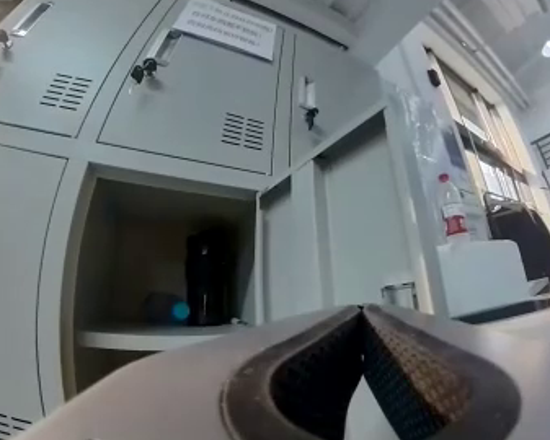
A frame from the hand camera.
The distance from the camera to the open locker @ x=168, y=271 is 556 mm.
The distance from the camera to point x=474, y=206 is 1403 mm.
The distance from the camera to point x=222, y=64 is 428 mm.
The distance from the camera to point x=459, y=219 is 533 mm.
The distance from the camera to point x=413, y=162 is 165 mm.
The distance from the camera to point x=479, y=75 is 3098 mm.
